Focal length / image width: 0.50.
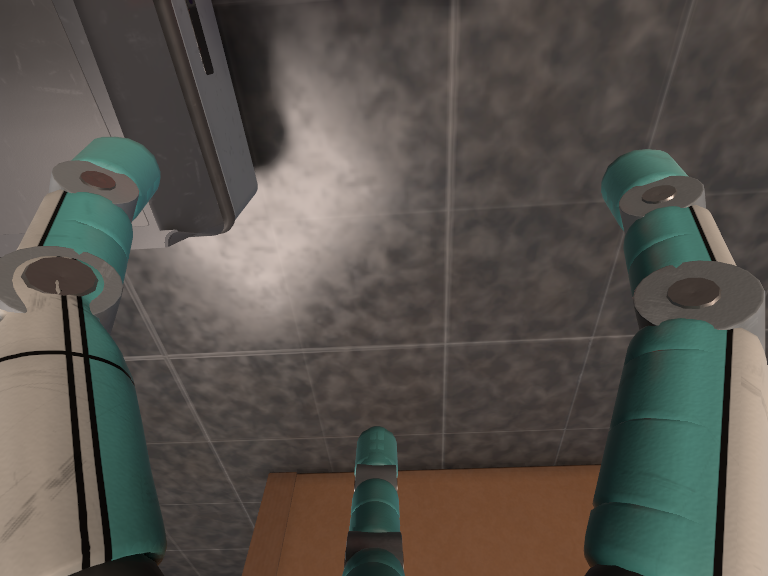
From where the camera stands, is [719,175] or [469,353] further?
[469,353]

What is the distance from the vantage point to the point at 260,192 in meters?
0.644

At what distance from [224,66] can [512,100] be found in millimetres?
387

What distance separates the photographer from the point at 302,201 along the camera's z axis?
65.2 centimetres

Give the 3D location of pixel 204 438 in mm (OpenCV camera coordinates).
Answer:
(-460, 386, 1013)

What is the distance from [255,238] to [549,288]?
0.546m

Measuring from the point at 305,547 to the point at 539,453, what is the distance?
2.060 feet

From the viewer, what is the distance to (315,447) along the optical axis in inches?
40.54

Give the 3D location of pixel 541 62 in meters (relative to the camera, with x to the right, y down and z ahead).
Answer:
(0.214, -0.307, 0.538)

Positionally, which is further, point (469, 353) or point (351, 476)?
point (351, 476)

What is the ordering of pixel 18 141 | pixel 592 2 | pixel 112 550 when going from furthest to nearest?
pixel 592 2 > pixel 18 141 > pixel 112 550

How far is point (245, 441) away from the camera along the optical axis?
1.018m

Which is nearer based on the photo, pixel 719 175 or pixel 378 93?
pixel 378 93

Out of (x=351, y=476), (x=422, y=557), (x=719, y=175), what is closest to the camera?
(x=719, y=175)

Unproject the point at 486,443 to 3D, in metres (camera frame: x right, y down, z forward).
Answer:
(0.263, 0.399, 1.014)

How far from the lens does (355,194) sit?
2.115 feet

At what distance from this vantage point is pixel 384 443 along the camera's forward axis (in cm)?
17.1

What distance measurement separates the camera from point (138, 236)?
0.407 m

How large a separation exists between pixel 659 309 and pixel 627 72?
2.073 ft

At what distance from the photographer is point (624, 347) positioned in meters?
0.825

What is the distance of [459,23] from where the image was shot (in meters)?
0.514

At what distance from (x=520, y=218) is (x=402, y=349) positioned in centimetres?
35.5

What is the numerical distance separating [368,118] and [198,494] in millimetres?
1162
